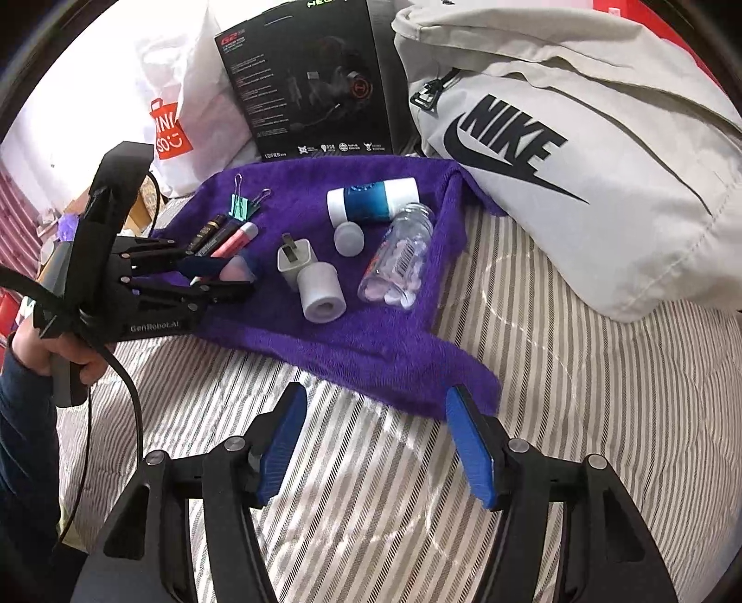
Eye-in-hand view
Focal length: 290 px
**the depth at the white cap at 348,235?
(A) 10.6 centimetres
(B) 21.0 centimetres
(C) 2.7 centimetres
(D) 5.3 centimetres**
(B) 21.0 centimetres

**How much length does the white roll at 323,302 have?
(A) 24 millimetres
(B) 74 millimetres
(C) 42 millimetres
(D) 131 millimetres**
(C) 42 millimetres

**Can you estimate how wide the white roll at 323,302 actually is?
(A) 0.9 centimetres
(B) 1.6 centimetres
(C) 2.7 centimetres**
(C) 2.7 centimetres

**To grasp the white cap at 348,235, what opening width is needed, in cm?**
2.3 centimetres.

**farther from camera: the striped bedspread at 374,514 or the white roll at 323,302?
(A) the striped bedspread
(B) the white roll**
(B) the white roll

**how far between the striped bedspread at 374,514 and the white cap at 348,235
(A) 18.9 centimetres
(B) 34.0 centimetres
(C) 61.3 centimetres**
(A) 18.9 centimetres

